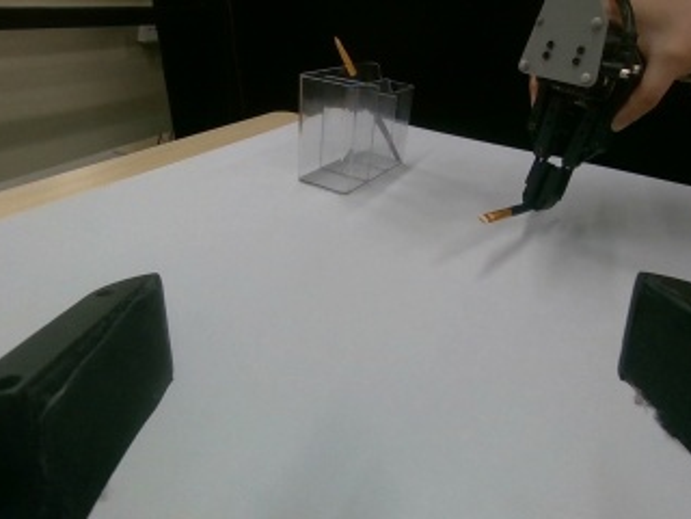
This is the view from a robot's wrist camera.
The held stick near [502, 215] appears at a camera distance of 387 mm.
The surface at [344, 113] appears at a camera distance of 415 mm.
The box near [355, 130] appears at a camera distance of 422 mm.
The surface at [227, 141] appears at a camera distance of 611 mm.
The surface at [497, 167] appears at a camera distance of 544 mm.
The surface at [361, 331] appears at a camera distance of 278 mm.
